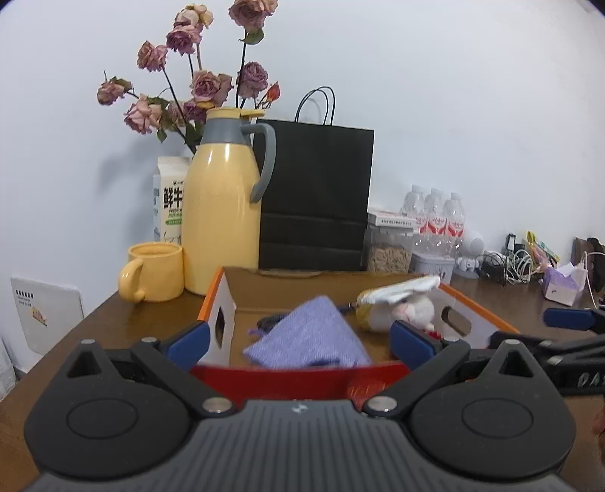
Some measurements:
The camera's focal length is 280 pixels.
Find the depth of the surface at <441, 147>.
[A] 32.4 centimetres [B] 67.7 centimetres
B
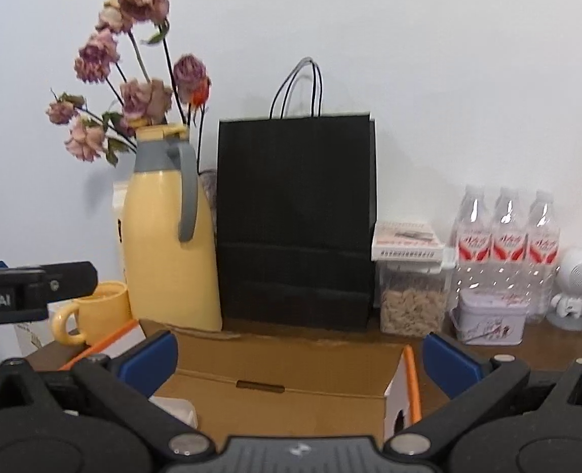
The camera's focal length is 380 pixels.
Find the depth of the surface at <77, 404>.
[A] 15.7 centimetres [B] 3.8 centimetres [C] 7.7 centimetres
C
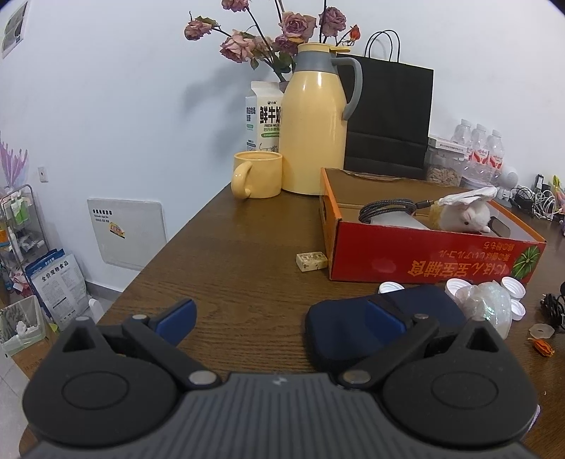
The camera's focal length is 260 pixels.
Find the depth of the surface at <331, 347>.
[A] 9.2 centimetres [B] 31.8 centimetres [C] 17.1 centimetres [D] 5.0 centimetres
C
